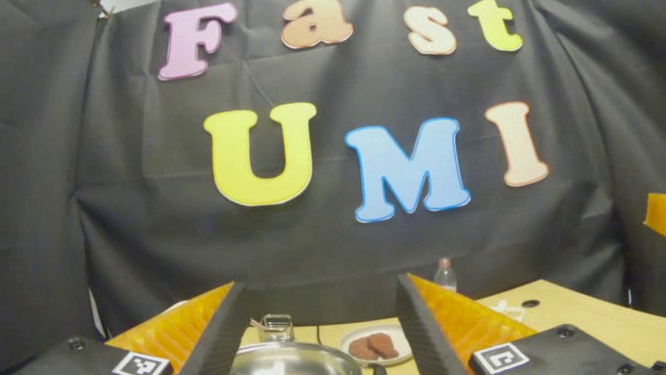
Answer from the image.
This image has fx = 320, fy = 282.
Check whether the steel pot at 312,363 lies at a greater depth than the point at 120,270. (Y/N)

N

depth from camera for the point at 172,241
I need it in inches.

roughly 34.4 inches

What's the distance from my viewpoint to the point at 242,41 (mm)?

roughly 986 millimeters

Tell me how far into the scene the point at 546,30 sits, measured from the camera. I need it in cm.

roughly 92.8 centimeters

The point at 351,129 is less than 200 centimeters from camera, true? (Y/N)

Y

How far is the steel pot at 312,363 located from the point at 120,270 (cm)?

roughly 73.3 centimeters

